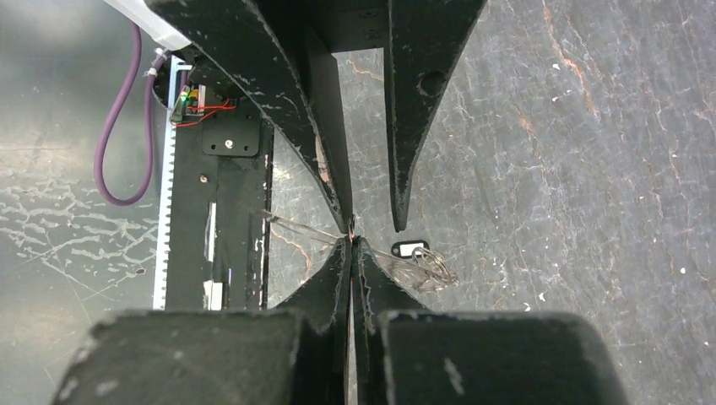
<question>Seen from the camera, which is farther off, the spot at column 230, row 361 or the spot at column 174, row 224?</question>
<answer>The spot at column 174, row 224.</answer>
<question>Range to the spot at column 390, row 35 in m?</question>
<answer>0.085 metres.</answer>
<question>Is the spot at column 699, row 281 nearer than 0.2 metres to the camera or not? Reply YES or NO.</question>
<answer>NO.</answer>
<question>Distance from the spot at column 230, row 361 to the spot at column 390, row 35 in m?</question>
<answer>0.078 metres.</answer>
<question>So how far away from us is the spot at column 473, row 98 in this picture in m?</question>
<answer>0.487 metres.</answer>
<question>Would you say the spot at column 698, row 202 sits under 0.4 metres away from the camera? Reply YES or NO.</question>
<answer>NO.</answer>
<question>I want to know how far the spot at column 56, row 66 is from the camera. Give it in m.</question>
<answer>0.447 metres.</answer>
